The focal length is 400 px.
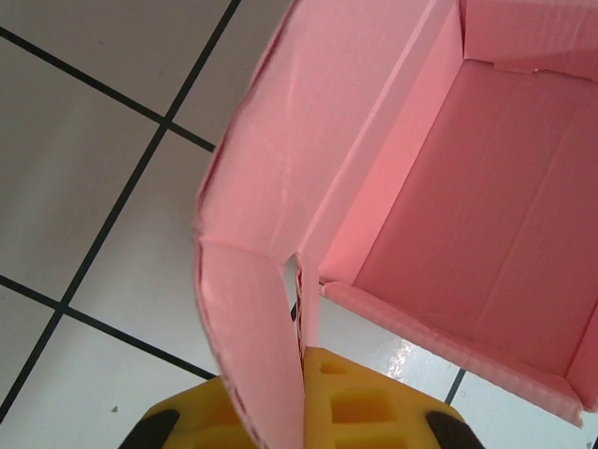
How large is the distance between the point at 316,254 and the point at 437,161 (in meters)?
0.087

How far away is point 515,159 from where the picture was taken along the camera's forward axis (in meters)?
0.191

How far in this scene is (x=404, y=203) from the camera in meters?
0.203

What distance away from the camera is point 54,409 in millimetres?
180

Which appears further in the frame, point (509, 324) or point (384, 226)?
point (384, 226)

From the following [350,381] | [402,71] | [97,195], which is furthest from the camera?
[97,195]

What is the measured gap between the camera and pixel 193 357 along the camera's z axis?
192 mm

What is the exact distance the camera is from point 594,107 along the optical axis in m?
0.185

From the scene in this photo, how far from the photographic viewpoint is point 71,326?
182mm

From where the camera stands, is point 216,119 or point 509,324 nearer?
point 509,324

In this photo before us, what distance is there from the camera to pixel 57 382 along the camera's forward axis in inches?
7.10

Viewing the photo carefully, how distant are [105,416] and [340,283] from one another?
0.128 m

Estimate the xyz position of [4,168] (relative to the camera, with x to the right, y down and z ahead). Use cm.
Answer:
(-13.5, -2.6, 17.6)

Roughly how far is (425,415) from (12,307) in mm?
190

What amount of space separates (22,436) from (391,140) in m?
0.219

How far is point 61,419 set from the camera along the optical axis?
0.592 feet

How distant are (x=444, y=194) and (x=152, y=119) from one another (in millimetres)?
148

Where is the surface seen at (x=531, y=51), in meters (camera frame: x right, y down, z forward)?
(0.111, -0.083, 0.188)

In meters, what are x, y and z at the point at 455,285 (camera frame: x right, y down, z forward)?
(0.074, 0.029, 0.185)

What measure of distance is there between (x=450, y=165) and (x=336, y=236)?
0.244 feet

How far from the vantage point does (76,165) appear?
0.182m

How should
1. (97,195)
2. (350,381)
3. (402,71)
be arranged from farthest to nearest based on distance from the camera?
(97,195) → (402,71) → (350,381)
